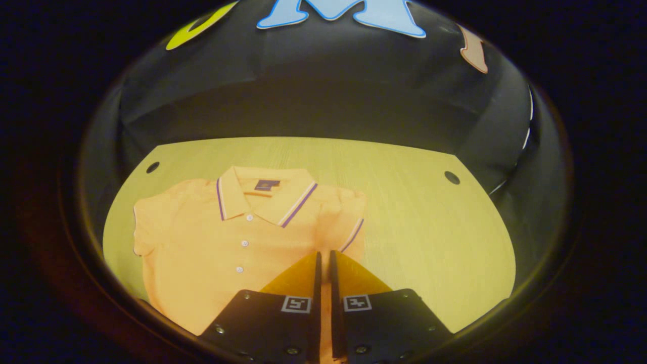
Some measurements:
Estimate how far from the lens the wooden table @ [429, 222] is. Answer in inches.
9.1in

Estimate how far from the lens the spot at [270, 128] is. Answer in inches.
14.3in

Estimate how far from the lens the spot at [456, 215] is. Answer in inches.
9.6in

Estimate how far from the lens the spot at [322, 158] is. Answer in inches.
13.1in

